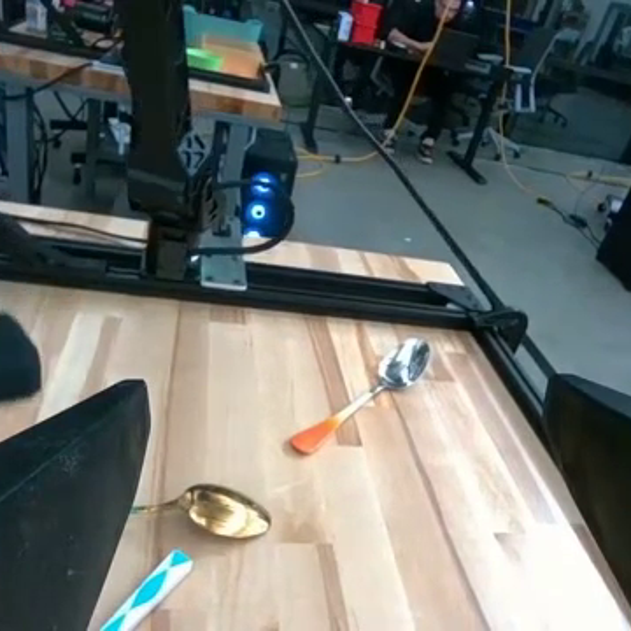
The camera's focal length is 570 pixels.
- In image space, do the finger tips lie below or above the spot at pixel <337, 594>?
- In the photo, the finger tips are above the spot at pixel <337, 594>.
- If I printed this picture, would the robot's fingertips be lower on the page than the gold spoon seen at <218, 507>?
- No.
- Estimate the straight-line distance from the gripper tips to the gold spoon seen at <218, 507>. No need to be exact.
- I'd put it at 31 centimetres.
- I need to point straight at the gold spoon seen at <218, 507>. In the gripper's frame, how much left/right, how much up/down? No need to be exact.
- Move the gripper 7 centimetres left and 21 centimetres down.
